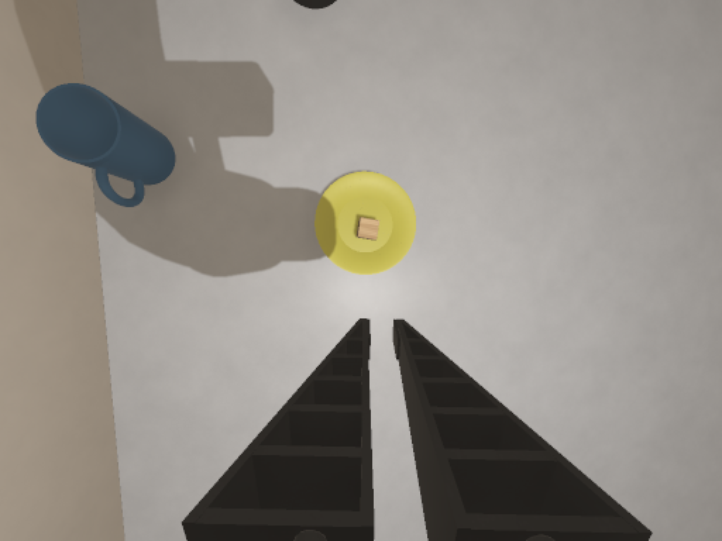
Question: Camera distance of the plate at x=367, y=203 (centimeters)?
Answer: Roughly 39.3 cm from the viewpoint.

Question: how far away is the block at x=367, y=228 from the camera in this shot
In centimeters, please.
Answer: It's roughly 36.9 cm from the lens.

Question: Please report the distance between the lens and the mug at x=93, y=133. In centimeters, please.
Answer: I'd say 31.9 cm.

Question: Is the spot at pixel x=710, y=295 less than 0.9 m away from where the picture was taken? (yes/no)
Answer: yes

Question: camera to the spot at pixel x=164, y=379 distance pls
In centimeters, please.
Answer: 38.6 cm, roughly.

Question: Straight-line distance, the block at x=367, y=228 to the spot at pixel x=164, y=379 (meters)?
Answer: Looks like 0.362 m.

